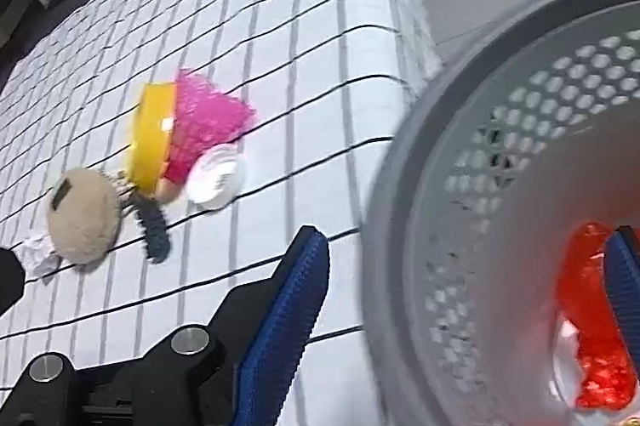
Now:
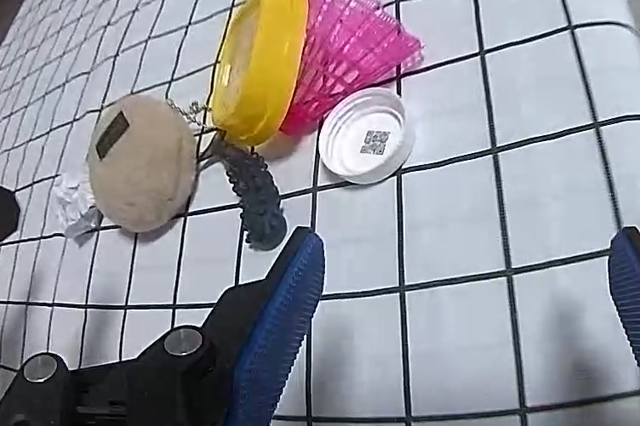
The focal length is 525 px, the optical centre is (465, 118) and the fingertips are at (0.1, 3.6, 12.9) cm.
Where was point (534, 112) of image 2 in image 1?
[315, 147]
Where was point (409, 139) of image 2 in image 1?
[242, 176]
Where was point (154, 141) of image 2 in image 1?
[87, 196]
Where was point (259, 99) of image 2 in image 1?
[147, 159]
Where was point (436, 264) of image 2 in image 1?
[249, 255]
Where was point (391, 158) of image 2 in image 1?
[228, 189]
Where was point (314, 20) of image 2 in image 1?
[180, 104]
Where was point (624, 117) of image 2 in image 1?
[367, 141]
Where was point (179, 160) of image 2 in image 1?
[104, 208]
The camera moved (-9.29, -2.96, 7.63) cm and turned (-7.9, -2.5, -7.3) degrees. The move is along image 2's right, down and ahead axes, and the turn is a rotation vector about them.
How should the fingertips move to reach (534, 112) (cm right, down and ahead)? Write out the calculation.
Match in image 1: (315, 147)
Lens distortion: small
With the camera's turn undone = (315, 147) rotated by (7.9, 2.5, 7.3) degrees = (341, 57)
Shift in x = 341 - 534 = -193 px
Pixels from centre = 341 - 465 = -124 px
Depth = (focal length * move right - pixels from centre * move ahead) / shift = (525 * (-9.29) - (-124) * 7.63) / (-193) = (-4877.25 - (-946.12)) / (-193) = -3931.13 / (-193) = 20.4 cm
Right of the camera = (x - centre x) * depth / focal length = (534 - 465) * 20.4 / 525 = 2.7 cm
Down from the camera = (y - centre y) * depth / focal length = (112 - 118) * 20.4 / 525 = -0.2 cm
From the fingertips = (right, down, depth) - fingertips = (2.7, -0.2, 20.4) - (0.1, 3.6, 12.9) = (2.6, -3.8, 7.5) cm
Between the fingers? no
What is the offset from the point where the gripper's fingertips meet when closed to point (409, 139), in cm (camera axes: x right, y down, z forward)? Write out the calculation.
Match in image 1: (242, 176)
Lens distortion: too large to triangulate
Estimated depth: about 20.7 cm
Right of the camera = (x - centre x) * depth / focal length = (409 - 465) * 20.7 / 525 = -2.2 cm
Down from the camera = (y - centre y) * depth / focal length = (139 - 118) * 20.7 / 525 = 0.8 cm
From the fingertips = (right, down, depth) - fingertips = (-2.2, 0.8, 20.7) - (0.1, 3.6, 12.9) = (-2.3, -2.8, 7.8) cm
Between the fingers? no
